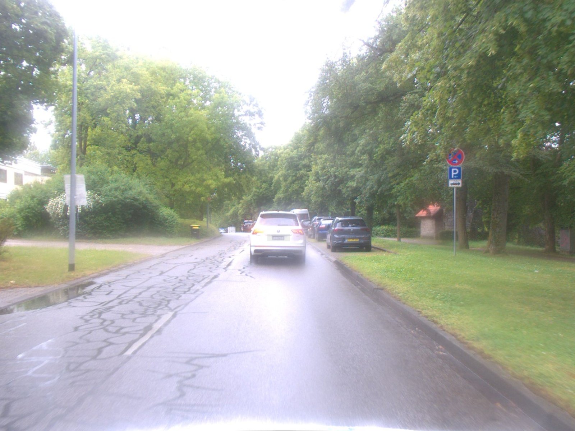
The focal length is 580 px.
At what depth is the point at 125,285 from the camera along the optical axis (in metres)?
13.9

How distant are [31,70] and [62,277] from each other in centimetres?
716

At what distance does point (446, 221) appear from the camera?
2389 inches

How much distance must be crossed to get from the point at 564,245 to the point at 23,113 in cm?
2856

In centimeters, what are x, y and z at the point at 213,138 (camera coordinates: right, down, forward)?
(-567, -564, 4421)

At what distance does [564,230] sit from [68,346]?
102 feet

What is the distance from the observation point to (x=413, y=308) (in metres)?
9.04

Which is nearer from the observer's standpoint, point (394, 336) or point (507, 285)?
point (394, 336)

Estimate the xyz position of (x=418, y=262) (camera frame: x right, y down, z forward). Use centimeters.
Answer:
(391, 134, 1734)

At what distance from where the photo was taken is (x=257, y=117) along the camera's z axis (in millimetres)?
48928

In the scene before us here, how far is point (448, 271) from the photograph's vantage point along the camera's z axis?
48.7 feet

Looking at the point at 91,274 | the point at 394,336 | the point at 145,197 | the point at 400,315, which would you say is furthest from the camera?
the point at 145,197

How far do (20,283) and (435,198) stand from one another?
31669 mm

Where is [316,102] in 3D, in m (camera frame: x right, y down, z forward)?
(1.26, -4.63, 24.92)

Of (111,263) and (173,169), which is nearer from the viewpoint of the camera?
(111,263)

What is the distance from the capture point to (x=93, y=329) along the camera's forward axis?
7929 millimetres

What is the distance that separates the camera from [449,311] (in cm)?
823

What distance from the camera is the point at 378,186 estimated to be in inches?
1586

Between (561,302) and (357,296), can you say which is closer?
(561,302)

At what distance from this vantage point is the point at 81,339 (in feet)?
24.5

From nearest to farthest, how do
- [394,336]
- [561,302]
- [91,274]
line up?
1. [394,336]
2. [561,302]
3. [91,274]

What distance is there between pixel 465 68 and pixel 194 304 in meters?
5.71

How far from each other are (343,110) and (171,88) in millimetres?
24035
